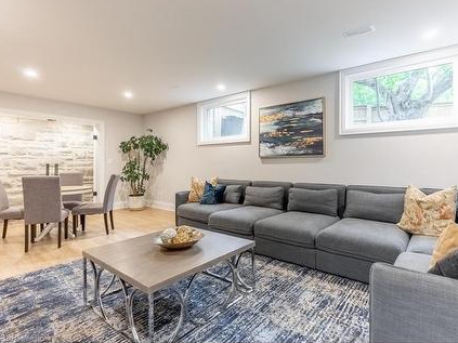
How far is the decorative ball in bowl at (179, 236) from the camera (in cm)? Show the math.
Endpoints: (155, 241), (203, 235)
Actual span: about 37.9 cm
Span in the image = sqrt((203 - 155)^2 + (241 - 235)^2) = 48 px
Focal length: about 250 px
Distance from the camera = focal length * actual span / span in the image = 250 * 37.9 / 48 = 197.4 cm
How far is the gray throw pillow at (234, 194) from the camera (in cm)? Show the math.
Endpoints: (223, 194), (242, 194)
Actual span: about 30.5 cm
Span in the image = 242 - 223 = 19 px
Distance from the camera = focal length * actual span / span in the image = 250 * 30.5 / 19 = 401.3 cm
